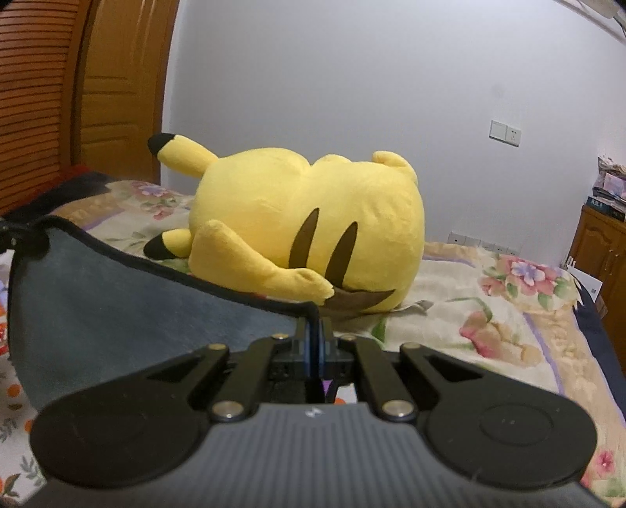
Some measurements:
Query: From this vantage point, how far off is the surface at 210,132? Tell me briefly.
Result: Seen from the camera, the surface at 210,132 lies at a depth of 60.3 inches.
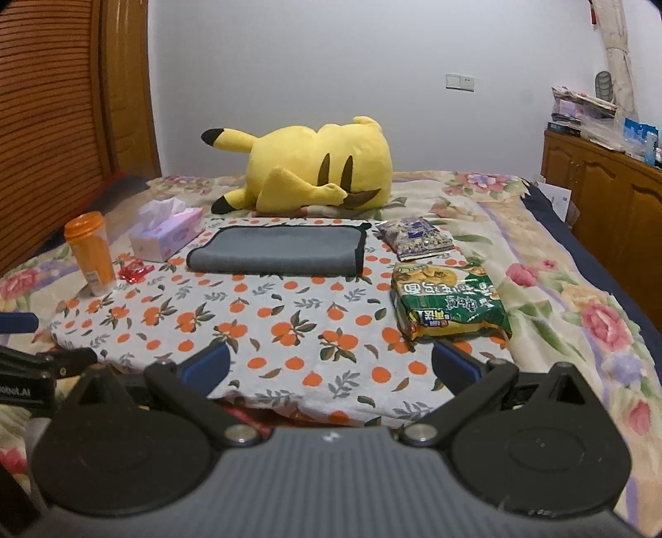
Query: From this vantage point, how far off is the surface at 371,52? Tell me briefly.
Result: Seen from the camera, the surface at 371,52 lies at a depth of 54.8 inches.
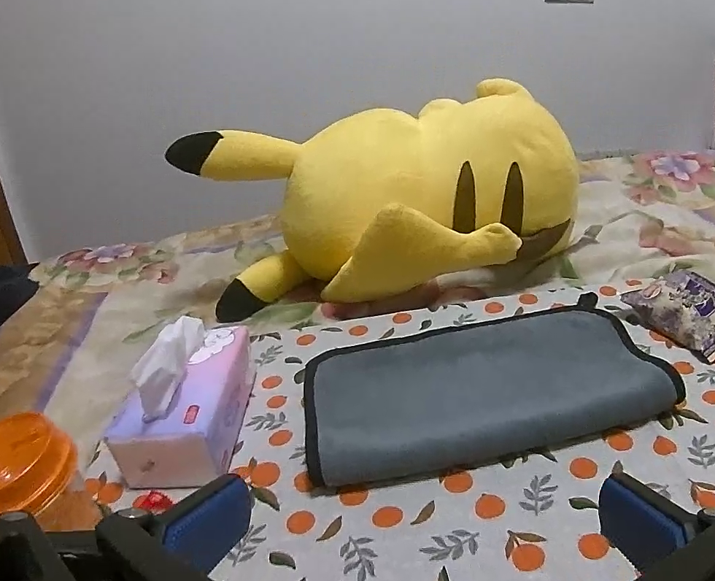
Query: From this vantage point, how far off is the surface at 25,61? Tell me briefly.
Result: Seen from the camera, the surface at 25,61 lies at a depth of 57.7 inches.
